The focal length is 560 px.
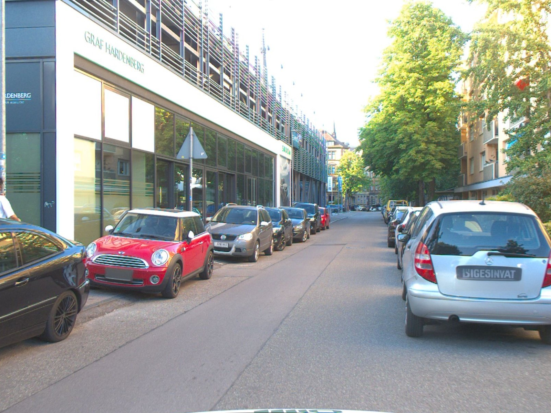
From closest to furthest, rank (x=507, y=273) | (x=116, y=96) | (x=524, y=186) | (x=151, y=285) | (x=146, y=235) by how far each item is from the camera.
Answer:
(x=507, y=273) → (x=151, y=285) → (x=146, y=235) → (x=116, y=96) → (x=524, y=186)

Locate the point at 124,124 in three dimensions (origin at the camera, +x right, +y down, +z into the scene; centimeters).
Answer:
(-427, -221, 1566)

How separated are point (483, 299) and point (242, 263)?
9969mm

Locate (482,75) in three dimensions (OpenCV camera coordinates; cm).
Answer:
(903, -545, 2431)

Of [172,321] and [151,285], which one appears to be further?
[151,285]

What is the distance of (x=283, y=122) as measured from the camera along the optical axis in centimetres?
4367

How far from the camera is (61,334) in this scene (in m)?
6.64

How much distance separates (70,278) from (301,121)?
4626cm

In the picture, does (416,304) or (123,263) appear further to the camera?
(123,263)

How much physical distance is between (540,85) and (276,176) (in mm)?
20670

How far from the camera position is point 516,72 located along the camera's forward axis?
22.9 meters

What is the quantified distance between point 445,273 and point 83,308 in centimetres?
447

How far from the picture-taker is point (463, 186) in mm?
49118

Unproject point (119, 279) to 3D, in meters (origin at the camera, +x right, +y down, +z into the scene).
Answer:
(-2.59, 1.17, 9.23)

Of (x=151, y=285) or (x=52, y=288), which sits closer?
(x=52, y=288)

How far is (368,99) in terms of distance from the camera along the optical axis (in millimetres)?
43155

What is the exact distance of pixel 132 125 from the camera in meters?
16.3

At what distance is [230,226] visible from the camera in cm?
1572

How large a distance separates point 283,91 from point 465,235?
3718cm

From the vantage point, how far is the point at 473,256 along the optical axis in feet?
20.3

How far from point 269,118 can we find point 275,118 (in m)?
5.15

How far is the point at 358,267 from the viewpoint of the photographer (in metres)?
14.0

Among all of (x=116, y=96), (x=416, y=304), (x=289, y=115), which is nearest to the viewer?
(x=416, y=304)
